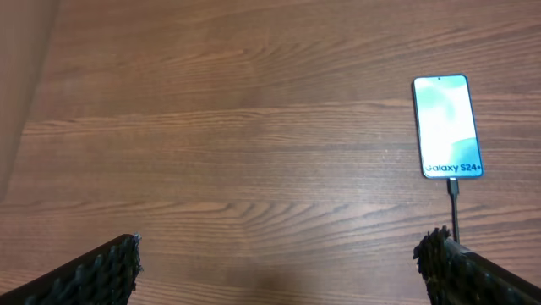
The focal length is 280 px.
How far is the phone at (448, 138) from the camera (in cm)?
42.7
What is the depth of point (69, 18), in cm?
62.9
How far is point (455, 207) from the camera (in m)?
0.37
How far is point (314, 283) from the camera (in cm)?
38.2
